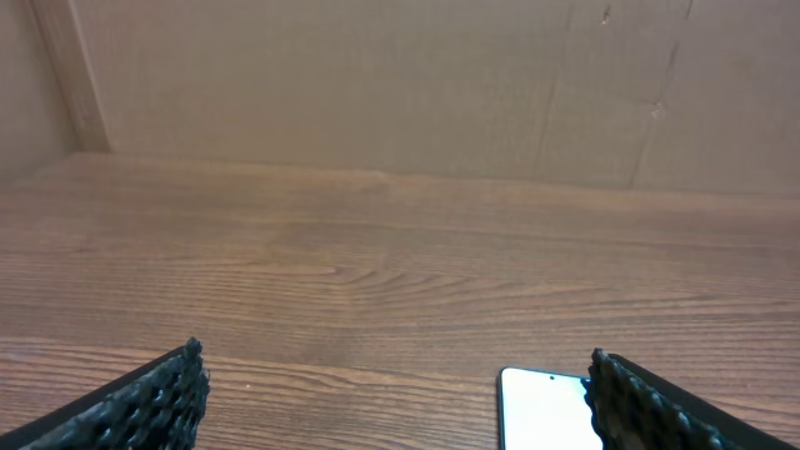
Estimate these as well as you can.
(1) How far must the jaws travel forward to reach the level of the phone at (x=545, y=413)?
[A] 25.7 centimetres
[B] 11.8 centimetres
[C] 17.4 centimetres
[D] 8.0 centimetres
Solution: [B] 11.8 centimetres
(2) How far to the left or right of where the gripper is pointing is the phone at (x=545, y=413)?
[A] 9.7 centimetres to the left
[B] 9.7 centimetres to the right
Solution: [B] 9.7 centimetres to the right
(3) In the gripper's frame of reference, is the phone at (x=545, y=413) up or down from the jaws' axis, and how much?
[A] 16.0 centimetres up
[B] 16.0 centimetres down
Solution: [B] 16.0 centimetres down
